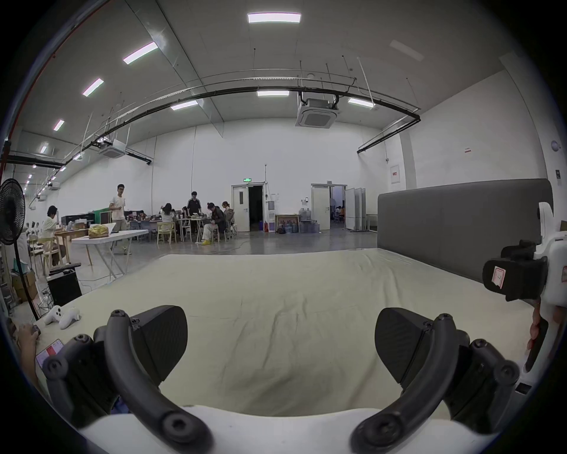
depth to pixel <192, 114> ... 546.3cm
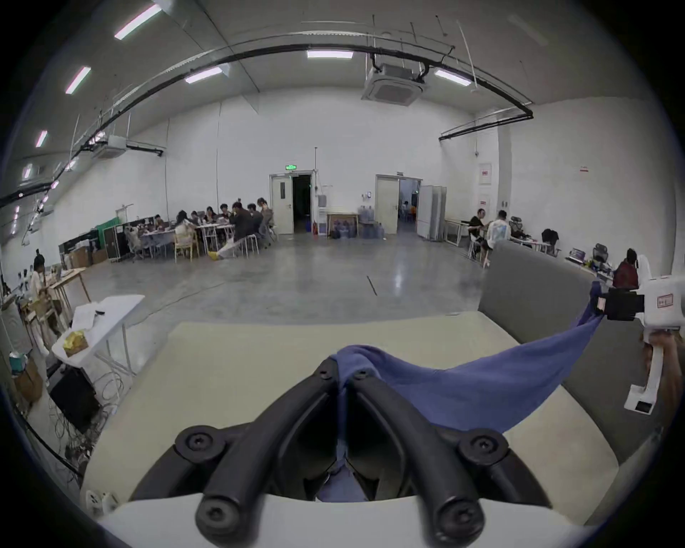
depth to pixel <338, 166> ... 605.3cm
